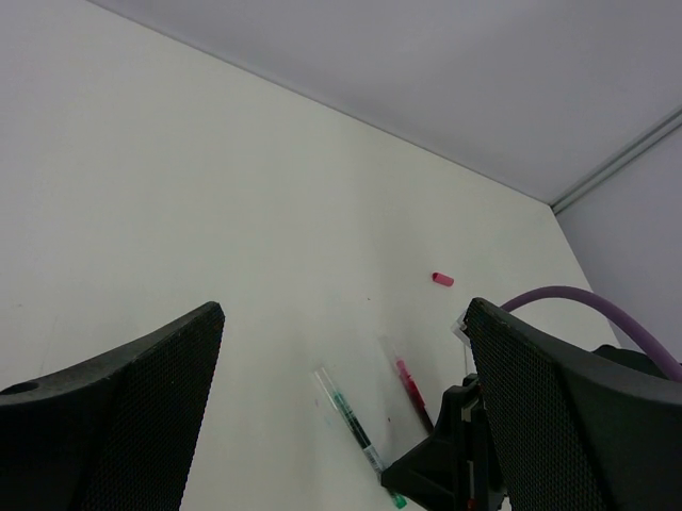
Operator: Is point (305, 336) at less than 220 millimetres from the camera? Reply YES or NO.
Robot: NO
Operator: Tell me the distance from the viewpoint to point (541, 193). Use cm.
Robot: 96.8 centimetres
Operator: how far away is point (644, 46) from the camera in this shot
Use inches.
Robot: 27.2 inches
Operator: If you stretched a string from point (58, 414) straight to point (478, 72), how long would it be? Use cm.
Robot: 75.5 centimetres
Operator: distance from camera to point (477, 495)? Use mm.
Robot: 292 millimetres
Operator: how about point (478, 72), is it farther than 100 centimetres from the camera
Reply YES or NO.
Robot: NO
